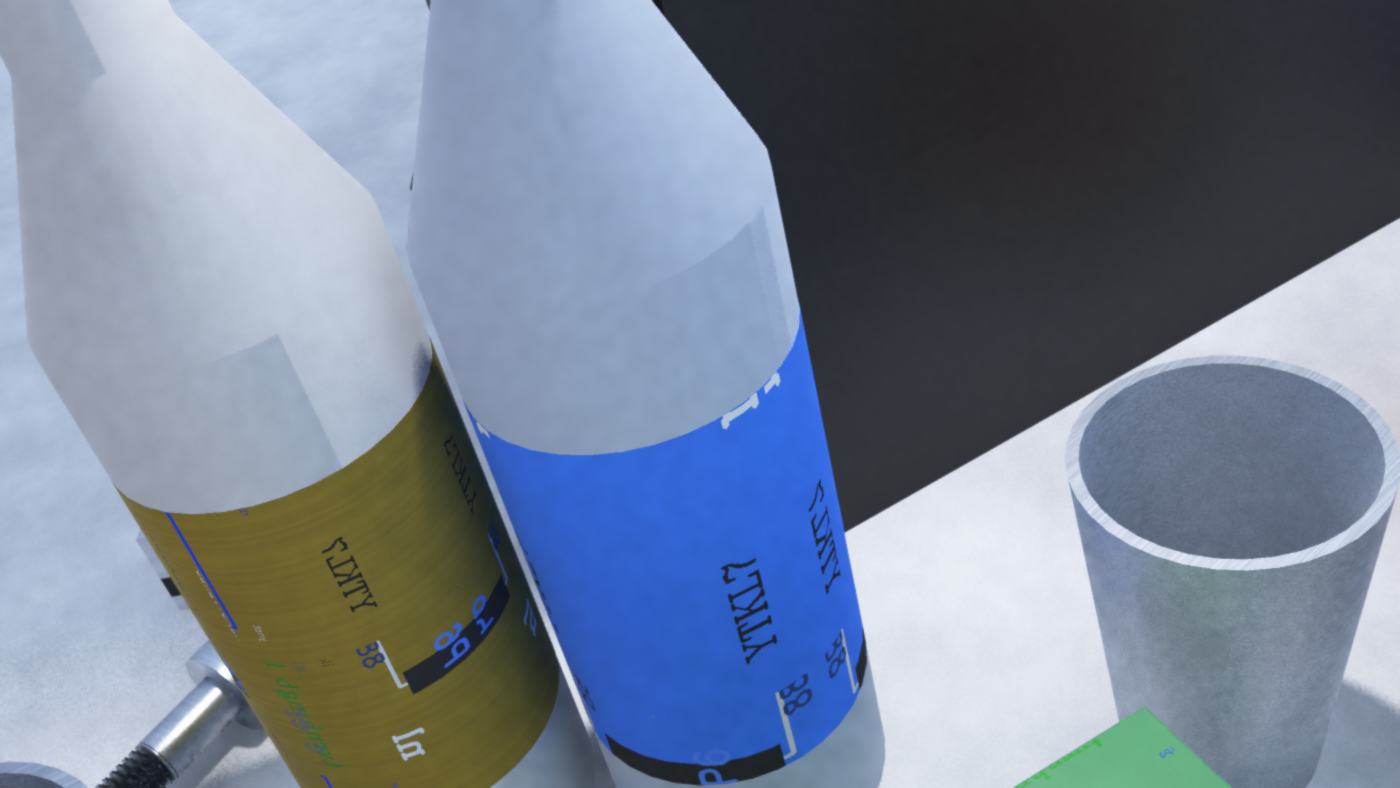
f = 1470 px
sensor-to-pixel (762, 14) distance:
36 cm
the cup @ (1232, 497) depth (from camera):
37 cm
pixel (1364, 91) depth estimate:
49 cm
